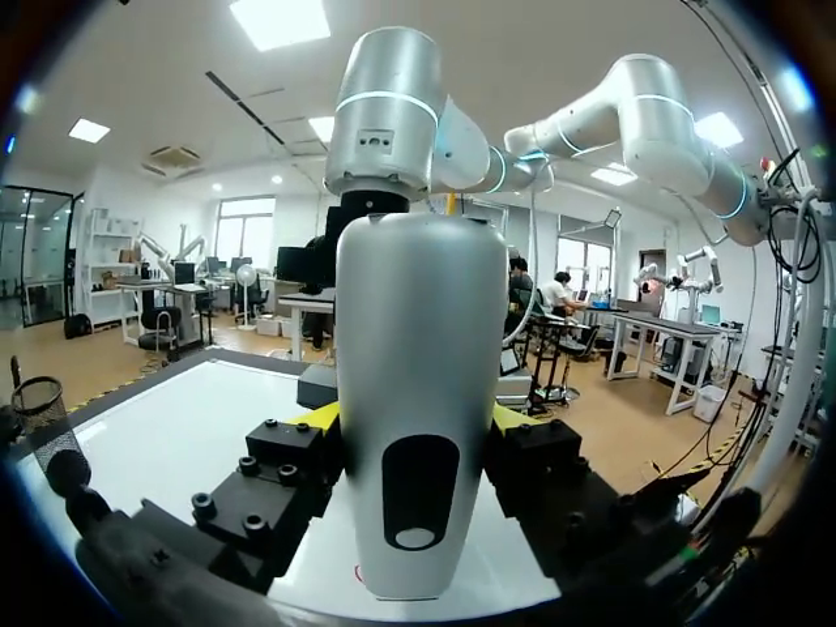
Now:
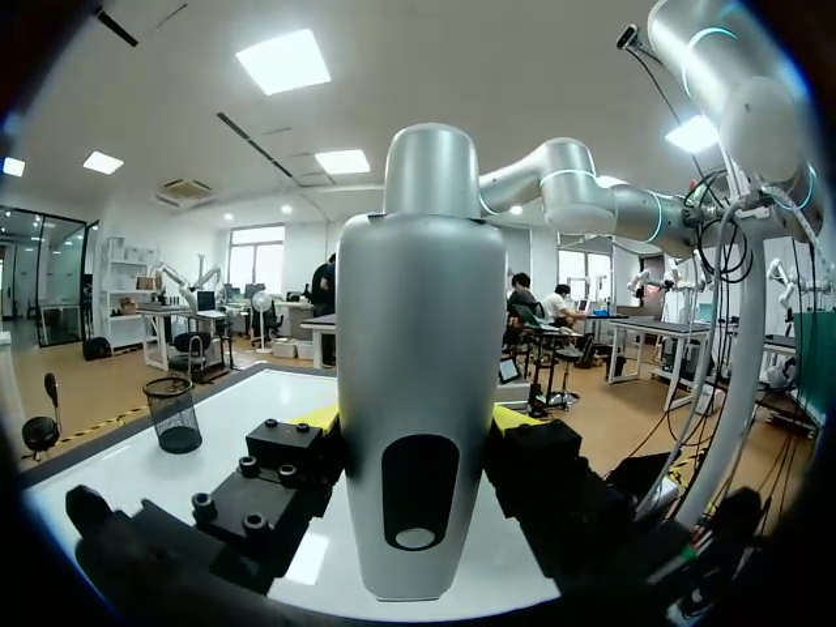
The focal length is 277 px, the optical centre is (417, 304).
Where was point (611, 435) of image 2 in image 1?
[611, 435]
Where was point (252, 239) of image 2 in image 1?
[241, 211]
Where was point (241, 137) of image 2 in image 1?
[230, 99]
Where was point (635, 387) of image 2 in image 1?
[634, 385]
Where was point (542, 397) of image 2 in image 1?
[541, 391]
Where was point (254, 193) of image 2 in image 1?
[243, 162]
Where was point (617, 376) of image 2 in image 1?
[616, 373]
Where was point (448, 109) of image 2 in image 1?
[457, 75]
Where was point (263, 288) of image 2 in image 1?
[249, 261]
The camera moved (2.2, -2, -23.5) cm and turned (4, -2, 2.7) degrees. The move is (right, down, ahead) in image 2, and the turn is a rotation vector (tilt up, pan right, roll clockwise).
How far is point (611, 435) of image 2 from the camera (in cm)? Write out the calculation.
In image 1: (611, 435)
Lens distortion: too large to triangulate
Depth by eye ≈ 150.4 cm
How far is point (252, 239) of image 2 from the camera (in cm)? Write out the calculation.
In image 1: (241, 211)
Lens distortion: too large to triangulate
Depth by eye ≈ 540.7 cm
